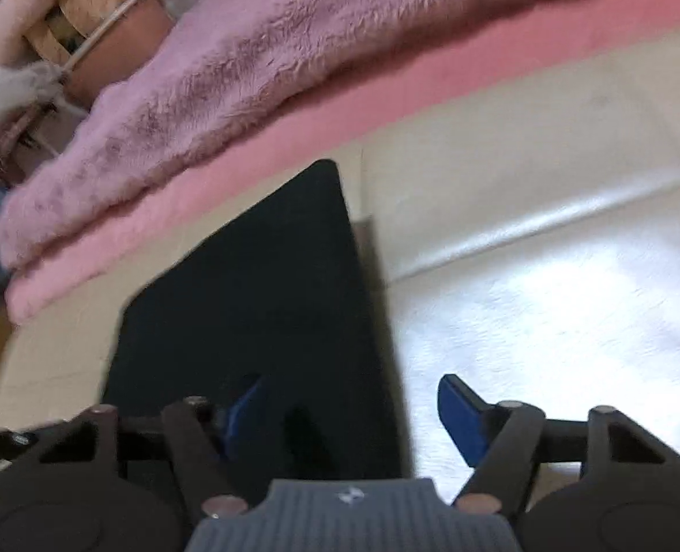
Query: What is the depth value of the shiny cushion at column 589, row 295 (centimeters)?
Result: 16.4 cm.
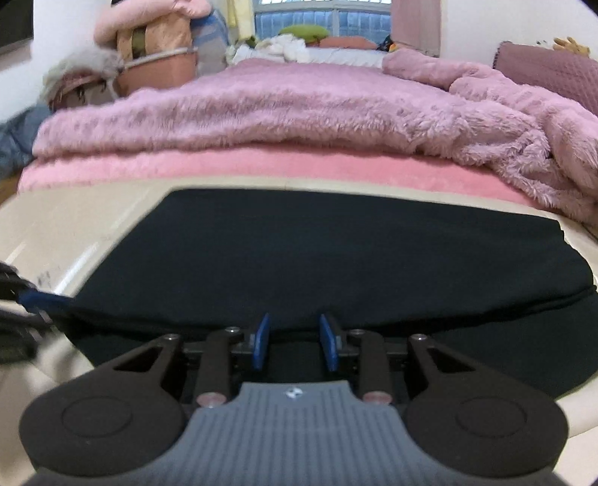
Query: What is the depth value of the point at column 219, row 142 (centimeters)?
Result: 43.1 cm.
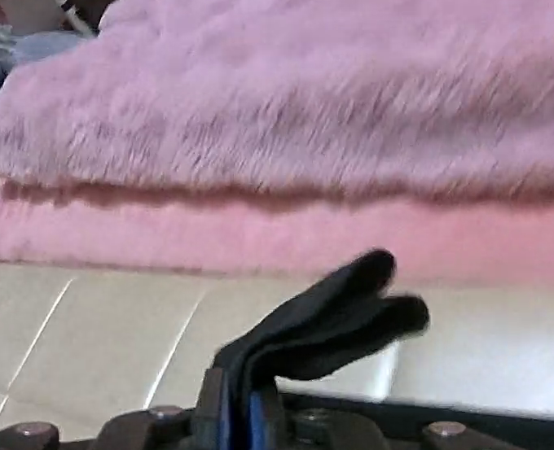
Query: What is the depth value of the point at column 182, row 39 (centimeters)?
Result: 65.3 cm.
